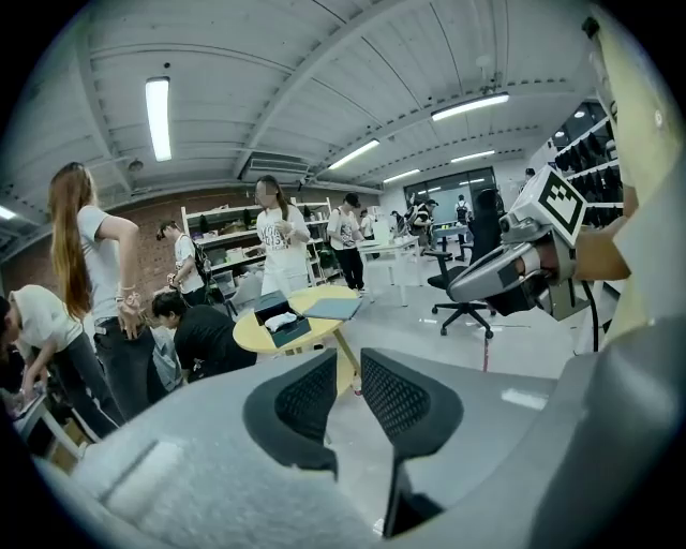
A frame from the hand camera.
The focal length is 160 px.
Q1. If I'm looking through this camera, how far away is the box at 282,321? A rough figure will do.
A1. roughly 0.6 m

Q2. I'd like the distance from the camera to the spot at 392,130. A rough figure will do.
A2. roughly 2.3 m

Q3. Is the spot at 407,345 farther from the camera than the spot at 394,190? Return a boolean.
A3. false

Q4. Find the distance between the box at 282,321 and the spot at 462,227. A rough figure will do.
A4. roughly 3.9 m

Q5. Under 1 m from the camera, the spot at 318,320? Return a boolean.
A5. true

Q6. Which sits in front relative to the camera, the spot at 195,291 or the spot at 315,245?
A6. the spot at 195,291

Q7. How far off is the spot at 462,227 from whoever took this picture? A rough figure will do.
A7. roughly 3.0 m

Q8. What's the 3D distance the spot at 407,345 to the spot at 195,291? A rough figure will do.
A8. roughly 2.3 m

